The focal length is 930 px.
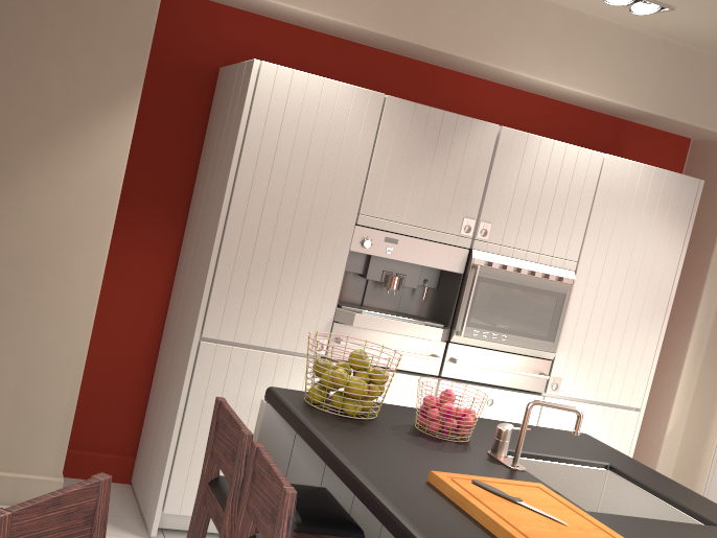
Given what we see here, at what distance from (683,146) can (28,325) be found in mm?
4051

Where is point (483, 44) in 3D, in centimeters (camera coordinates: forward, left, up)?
(483, -64, 116)

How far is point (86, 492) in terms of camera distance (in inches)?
78.5

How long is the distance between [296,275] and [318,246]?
0.17 meters

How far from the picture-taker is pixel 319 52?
4.97m

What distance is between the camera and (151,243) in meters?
4.79

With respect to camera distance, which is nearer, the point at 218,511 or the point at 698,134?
the point at 218,511

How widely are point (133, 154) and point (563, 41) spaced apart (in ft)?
7.70

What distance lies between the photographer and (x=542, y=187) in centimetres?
474

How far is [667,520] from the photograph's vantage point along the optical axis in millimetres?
2823

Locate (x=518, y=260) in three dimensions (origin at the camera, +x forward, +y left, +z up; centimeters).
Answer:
(474, -81, 4)

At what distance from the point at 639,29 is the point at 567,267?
1406mm

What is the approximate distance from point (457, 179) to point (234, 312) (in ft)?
4.16

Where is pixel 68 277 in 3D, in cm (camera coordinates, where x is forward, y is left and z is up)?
(425, 135, -4)

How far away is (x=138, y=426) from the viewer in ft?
16.1

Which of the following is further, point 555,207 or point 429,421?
point 555,207

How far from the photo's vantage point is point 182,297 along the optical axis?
181 inches

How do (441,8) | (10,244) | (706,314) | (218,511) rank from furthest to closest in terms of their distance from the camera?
(706,314), (441,8), (10,244), (218,511)

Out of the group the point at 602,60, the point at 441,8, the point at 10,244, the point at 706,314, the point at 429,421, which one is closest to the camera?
the point at 429,421

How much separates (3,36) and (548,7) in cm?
274

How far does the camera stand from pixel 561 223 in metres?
4.81

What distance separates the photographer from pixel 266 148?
419 centimetres
